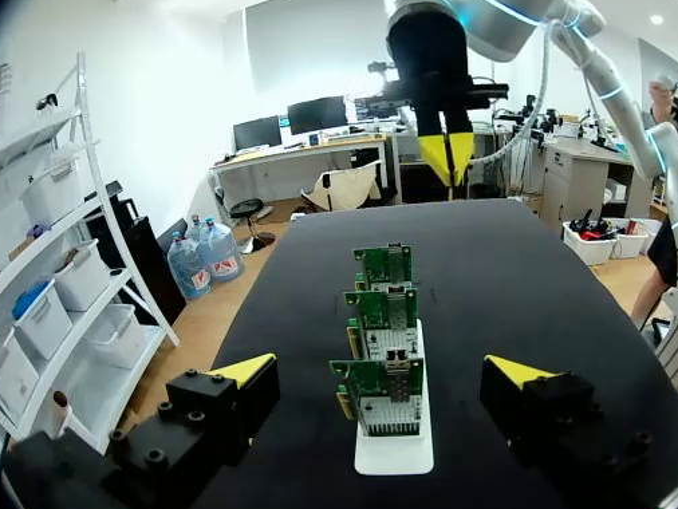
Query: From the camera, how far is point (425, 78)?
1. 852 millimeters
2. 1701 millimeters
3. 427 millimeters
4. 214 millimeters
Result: 4. 214 millimeters
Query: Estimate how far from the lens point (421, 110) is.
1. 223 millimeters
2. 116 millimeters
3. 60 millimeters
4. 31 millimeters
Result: 1. 223 millimeters
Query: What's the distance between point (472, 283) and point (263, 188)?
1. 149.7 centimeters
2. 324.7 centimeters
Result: 2. 324.7 centimeters
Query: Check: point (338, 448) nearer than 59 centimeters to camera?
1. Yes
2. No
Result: 1. Yes
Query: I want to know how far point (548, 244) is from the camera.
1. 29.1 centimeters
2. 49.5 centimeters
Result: 2. 49.5 centimeters
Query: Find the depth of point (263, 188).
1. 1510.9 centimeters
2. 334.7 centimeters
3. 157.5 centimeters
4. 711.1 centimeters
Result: 2. 334.7 centimeters
